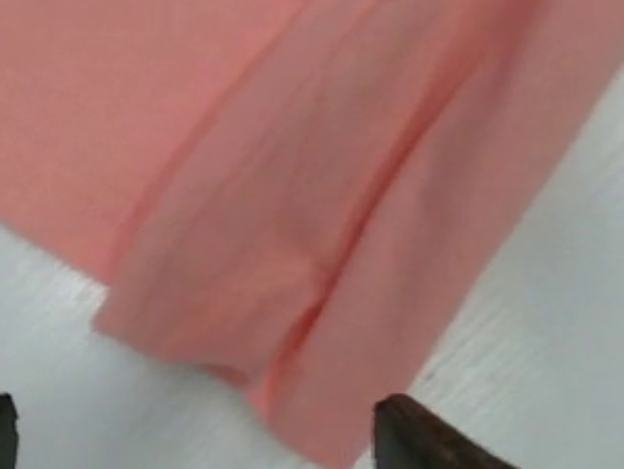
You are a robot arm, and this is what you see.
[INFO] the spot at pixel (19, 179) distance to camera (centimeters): 21.9
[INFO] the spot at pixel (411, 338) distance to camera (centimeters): 21.7
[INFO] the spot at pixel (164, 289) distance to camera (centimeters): 22.1
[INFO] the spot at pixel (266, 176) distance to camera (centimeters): 21.8
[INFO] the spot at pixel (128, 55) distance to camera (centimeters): 21.5
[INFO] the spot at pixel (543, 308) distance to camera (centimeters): 22.4
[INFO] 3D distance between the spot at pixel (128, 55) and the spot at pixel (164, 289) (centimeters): 6.2
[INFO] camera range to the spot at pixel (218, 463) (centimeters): 22.9
